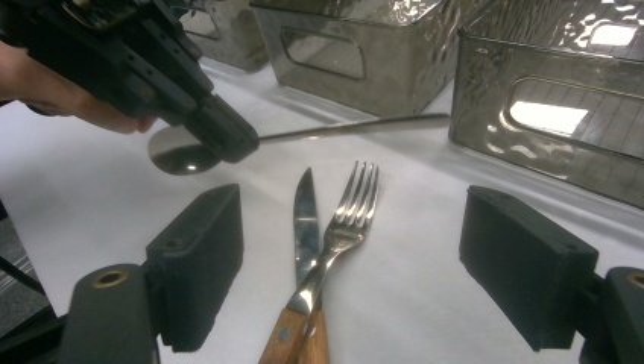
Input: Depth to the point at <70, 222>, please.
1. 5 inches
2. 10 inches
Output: 2
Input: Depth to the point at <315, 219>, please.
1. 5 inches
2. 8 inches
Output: 2
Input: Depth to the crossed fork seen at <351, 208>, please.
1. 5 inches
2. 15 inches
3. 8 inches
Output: 3
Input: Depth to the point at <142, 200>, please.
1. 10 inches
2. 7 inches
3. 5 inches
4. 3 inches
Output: 1
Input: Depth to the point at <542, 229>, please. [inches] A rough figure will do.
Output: 3 inches
